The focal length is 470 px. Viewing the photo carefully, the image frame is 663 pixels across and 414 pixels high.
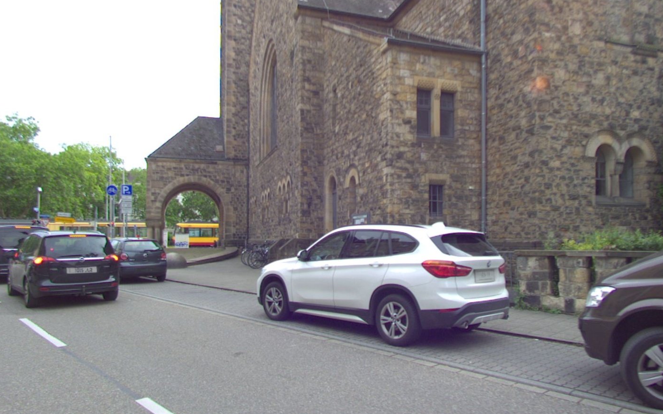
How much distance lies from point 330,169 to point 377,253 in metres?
12.7

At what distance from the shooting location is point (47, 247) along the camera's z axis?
9.76 metres

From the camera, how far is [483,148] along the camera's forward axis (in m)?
14.3

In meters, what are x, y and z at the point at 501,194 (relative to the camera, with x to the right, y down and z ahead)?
(4.89, -0.33, 13.59)

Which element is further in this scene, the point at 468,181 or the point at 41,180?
the point at 41,180

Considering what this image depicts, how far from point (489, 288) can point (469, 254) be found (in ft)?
2.13

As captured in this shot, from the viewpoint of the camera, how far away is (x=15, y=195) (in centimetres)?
7402

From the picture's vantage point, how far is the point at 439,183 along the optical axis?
46.3ft

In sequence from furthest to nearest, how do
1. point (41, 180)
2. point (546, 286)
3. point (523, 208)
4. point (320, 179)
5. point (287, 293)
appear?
1. point (41, 180)
2. point (320, 179)
3. point (523, 208)
4. point (546, 286)
5. point (287, 293)

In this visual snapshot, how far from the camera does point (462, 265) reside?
18.8 feet

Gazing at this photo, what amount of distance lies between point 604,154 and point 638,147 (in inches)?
37.5

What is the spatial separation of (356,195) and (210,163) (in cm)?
2081

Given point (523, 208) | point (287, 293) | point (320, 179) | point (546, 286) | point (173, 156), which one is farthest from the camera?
point (173, 156)

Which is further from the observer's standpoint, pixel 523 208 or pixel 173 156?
pixel 173 156

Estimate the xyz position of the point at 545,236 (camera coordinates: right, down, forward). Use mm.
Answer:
(5542, 747, 12175)

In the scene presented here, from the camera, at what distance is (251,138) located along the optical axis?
34076mm

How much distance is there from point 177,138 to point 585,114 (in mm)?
29259

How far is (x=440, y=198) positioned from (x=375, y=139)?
8.74ft

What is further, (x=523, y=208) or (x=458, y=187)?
(x=458, y=187)

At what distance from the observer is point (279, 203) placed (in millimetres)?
24054

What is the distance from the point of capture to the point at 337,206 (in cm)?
1810

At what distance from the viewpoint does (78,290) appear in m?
9.85

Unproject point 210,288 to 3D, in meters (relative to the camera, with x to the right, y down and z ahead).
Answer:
(-3.50, 2.31, 13.63)
